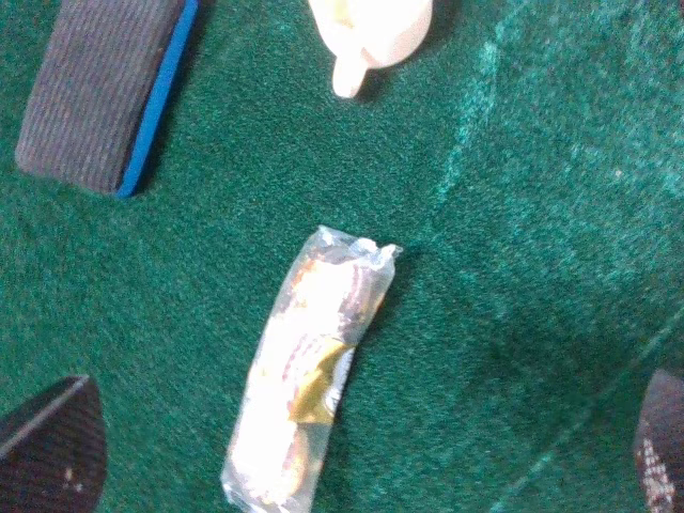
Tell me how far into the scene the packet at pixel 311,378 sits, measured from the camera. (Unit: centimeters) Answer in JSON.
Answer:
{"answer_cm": 26.8}
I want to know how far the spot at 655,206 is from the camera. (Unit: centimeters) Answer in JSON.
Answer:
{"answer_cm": 29.5}
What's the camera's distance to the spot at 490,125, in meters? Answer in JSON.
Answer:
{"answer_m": 0.305}
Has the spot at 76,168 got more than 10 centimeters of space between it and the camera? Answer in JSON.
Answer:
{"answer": true}
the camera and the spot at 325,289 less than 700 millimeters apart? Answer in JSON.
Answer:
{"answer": true}
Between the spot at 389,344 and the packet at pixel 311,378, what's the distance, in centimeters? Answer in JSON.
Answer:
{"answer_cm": 5.0}
